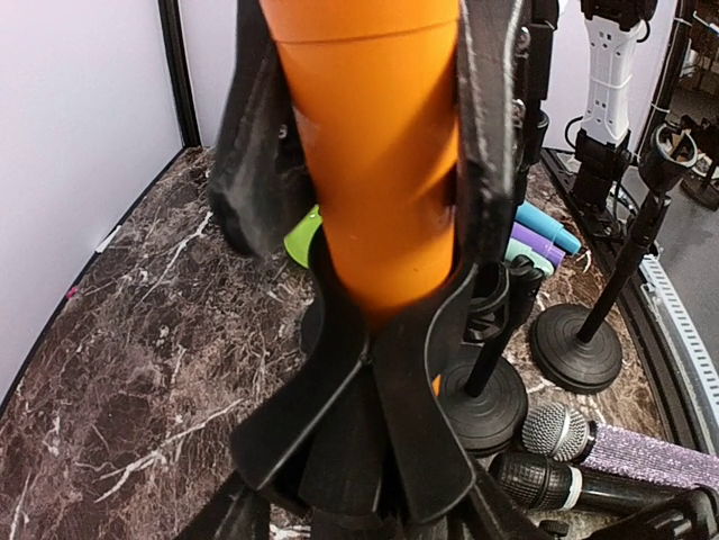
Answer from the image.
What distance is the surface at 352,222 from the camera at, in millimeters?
78 millimeters
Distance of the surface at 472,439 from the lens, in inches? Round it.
11 inches
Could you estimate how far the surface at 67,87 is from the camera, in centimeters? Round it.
39 centimeters
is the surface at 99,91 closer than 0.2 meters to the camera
No
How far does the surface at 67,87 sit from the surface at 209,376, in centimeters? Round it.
44 centimeters
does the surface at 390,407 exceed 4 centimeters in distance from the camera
Yes
